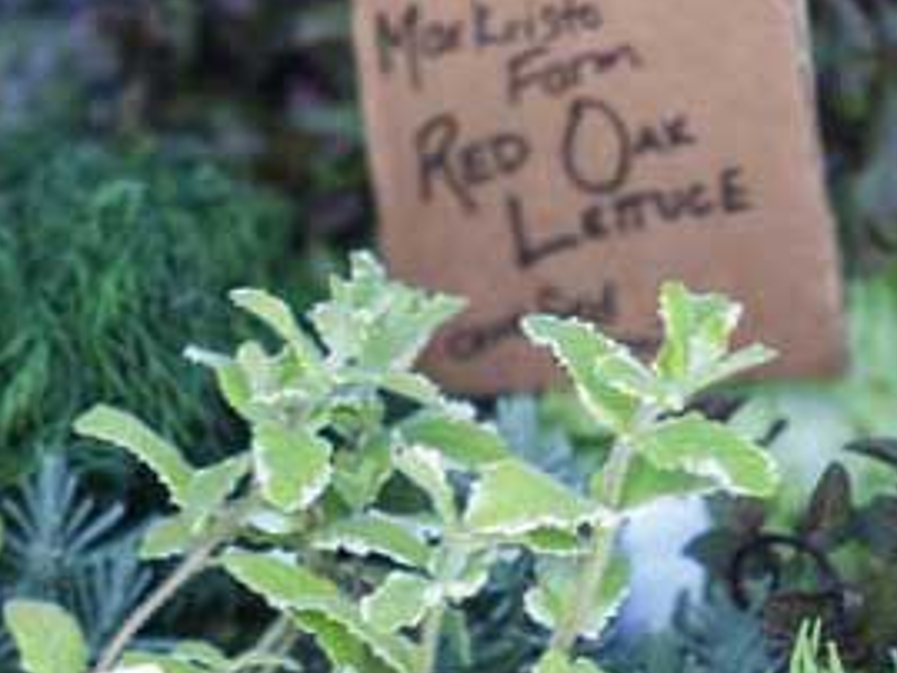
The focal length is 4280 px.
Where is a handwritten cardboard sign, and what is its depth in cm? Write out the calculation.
Location: (598, 158)
Opposite edges: (365, 101), (831, 221)
Size in the image = sqrt((831 - 365)^2 + (221 - 101)^2) = 481 px
Physical size ≈ 13.4 cm
Depth = focal length * physical size / size in the image = 4280 * 13.4 / 481 = 119.2 cm
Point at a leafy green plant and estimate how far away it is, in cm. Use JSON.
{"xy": [358, 664], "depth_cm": 94.8}
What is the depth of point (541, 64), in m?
1.192
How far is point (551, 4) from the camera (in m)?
1.189
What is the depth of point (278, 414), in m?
0.938
